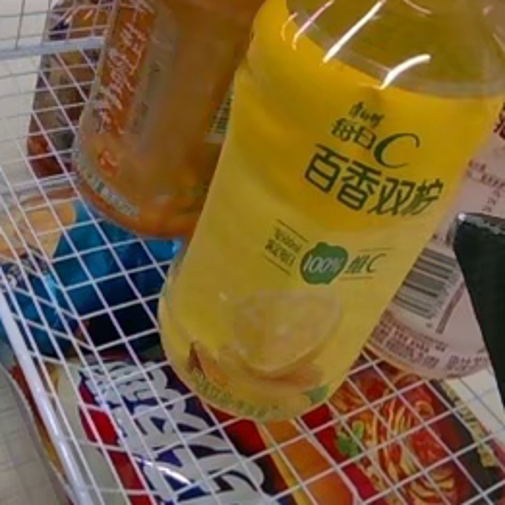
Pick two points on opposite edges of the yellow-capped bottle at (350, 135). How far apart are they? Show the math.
Physical size ≈ 5.3 cm
Opposite edges: (235, 97), (462, 173)
Apparent size = sqrt((462 - 235)^2 + (173 - 97)^2) = 239 px
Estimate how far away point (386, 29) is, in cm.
15.7
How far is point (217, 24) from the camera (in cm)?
20.8
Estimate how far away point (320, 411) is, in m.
0.27
